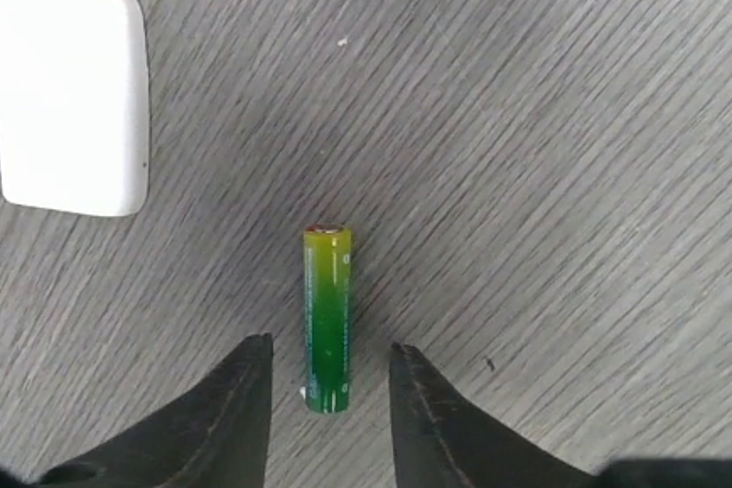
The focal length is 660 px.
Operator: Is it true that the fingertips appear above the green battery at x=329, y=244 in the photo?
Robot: No
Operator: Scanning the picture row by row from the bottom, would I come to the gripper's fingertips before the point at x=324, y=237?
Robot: Yes
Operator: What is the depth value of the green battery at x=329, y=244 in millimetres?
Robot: Approx. 140 mm
